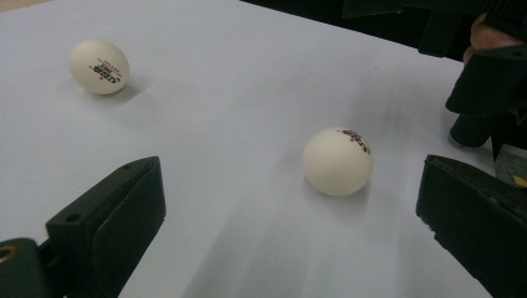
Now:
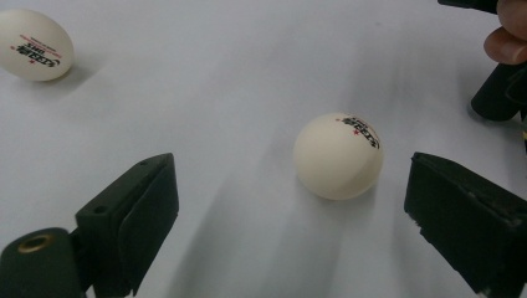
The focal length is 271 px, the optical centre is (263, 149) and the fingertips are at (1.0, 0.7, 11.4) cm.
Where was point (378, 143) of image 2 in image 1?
[369, 150]
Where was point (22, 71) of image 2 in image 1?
[92, 85]
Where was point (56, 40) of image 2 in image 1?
[120, 63]
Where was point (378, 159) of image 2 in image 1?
[369, 162]
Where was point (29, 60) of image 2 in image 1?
[99, 77]
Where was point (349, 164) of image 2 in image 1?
[346, 164]
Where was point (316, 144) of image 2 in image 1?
[321, 148]
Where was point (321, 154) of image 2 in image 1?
[325, 156]
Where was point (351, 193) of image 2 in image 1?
[347, 190]
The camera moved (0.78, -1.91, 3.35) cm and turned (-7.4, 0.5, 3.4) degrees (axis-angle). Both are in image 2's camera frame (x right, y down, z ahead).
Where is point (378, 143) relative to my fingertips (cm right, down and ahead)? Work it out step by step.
Same point in image 1: (369, 150)
Lens distortion: small
Without the rotation = (369, 150) rotated by (7.4, -0.5, -3.4) degrees = (366, 109)
Shift in y = 109 − 143 = -34 px
Pixels from centre = 109 − 149 = -40 px
Depth = (focal length × move down − pixels from centre × move ahead) ÷ shift = (271 × (-1.91) − (-40) × 3.35) ÷ (-34) = (-517.61 − (-134)) ÷ (-34) = -383.61 ÷ (-34) = 11.3 cm
Right of the camera = (x − centre x) × depth ÷ focal length = (378 − 263) × 11.3 ÷ 271 = 4.8 cm
Down from the camera = (y − centre y) × depth ÷ focal length = (143 − 149) × 11.3 ÷ 271 = -0.3 cm
From the fingertips = (right, down, depth) − fingertips = (4.8, -0.3, 11.3) − (1.0, 0.7, 11.4) = (3.8, -1.0, -0.1) cm
Between the fingers? maybe
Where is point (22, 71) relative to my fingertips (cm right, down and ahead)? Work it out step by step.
Same point in image 1: (92, 85)
Lens distortion: small
Without the rotation = (92, 85) rotated by (7.4, -0.5, -3.4) degrees = (77, 57)
Shift in x = 77 − 22 = 55 px
Pixels from centre = 77 − 263 = -186 px
Depth = (focal length × move right − pixels from centre × move ahead) ÷ shift = (271 × 0.78 − (-186) × 3.35) ÷ 55 = (211.38 − (-623.1)) ÷ 55 = 834.48 ÷ 55 = 15.2 cm
Right of the camera ≈ -13.7 cm
Down from the camera ≈ -4.4 cm
From the fingertips = (right, down, depth) − fingertips = (-13.7, -4.4, 15.2) − (1.0, 0.7, 11.4) = (-14.7, -5.1, 3.8) cm
Between the fingers? no
